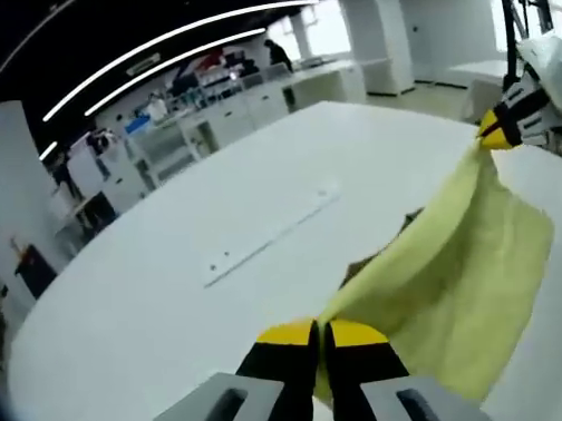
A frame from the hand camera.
Operator: Can you estimate how far the white table at (176, 292) is from the spot at (471, 243)?
1) 0.046 metres 2) 0.426 metres 3) 0.096 metres 4) 0.202 metres
Robot: 2
Operator: The white table at (176, 292) is how far from the camera?
1) 0.904 metres 2) 0.351 metres 3) 0.563 metres
Robot: 2
Operator: Depth to the spot at (126, 313), please.
1) 0.643 metres 2) 0.348 metres
Robot: 2
Operator: Please report the distance between the lens and the spot at (204, 50).
1) 5.003 metres 2) 7.375 metres
Robot: 1
Operator: Compute the depth of the spot at (255, 42) in camera coordinates.
1) 5.308 metres 2) 8.513 metres
Robot: 1
Operator: Could you estimate how far the spot at (219, 297) is from the camera?
1) 0.183 metres 2) 0.315 metres 3) 0.106 metres
Robot: 2
